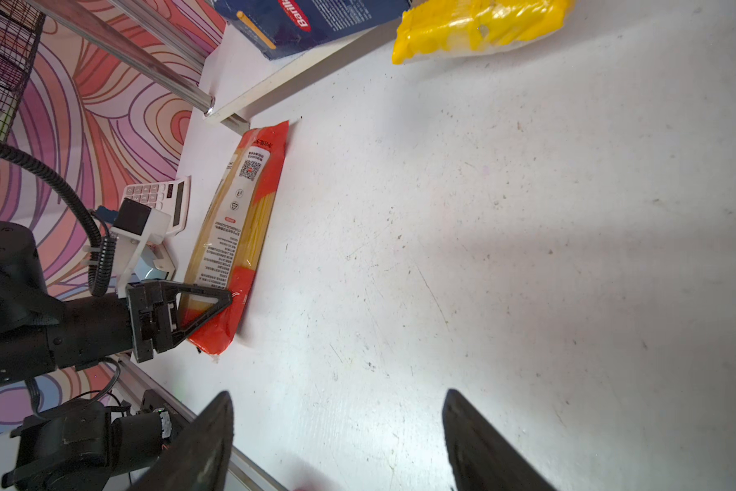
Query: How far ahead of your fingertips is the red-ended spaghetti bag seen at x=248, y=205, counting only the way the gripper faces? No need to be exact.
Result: 28 cm
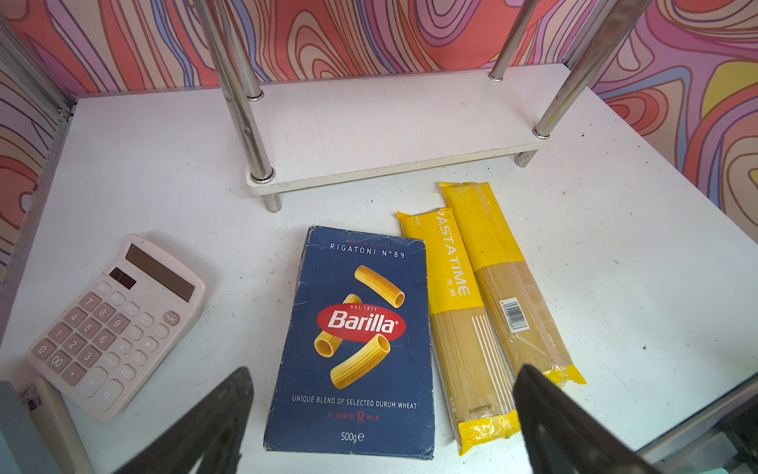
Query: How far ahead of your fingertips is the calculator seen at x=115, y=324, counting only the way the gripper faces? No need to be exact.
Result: 15 cm
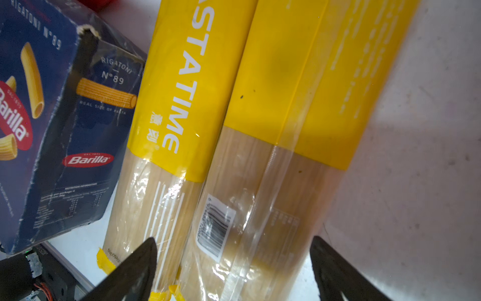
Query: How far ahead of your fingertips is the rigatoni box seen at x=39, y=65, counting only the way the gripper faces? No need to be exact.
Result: 8 cm
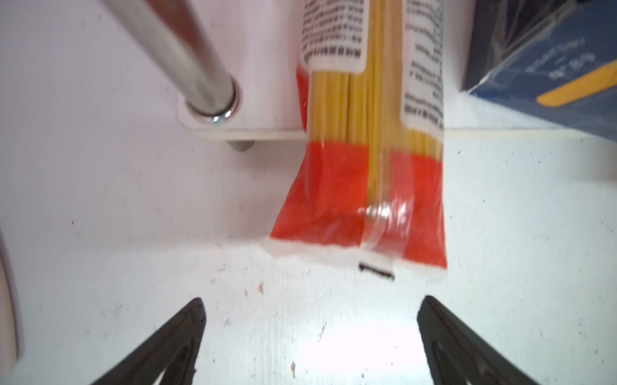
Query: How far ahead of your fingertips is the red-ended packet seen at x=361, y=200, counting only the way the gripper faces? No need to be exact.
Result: 2 cm
